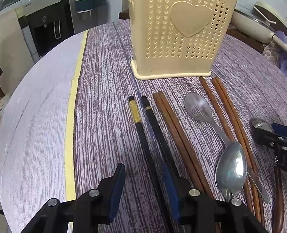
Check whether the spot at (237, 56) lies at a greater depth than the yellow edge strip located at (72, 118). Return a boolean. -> True
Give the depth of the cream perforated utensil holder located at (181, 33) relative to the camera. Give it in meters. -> 0.151 metres
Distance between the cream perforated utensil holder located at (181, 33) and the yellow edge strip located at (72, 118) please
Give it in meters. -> 0.170 metres
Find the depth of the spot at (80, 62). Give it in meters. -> 0.240 metres
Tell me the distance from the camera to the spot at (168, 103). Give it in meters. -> 0.173 metres
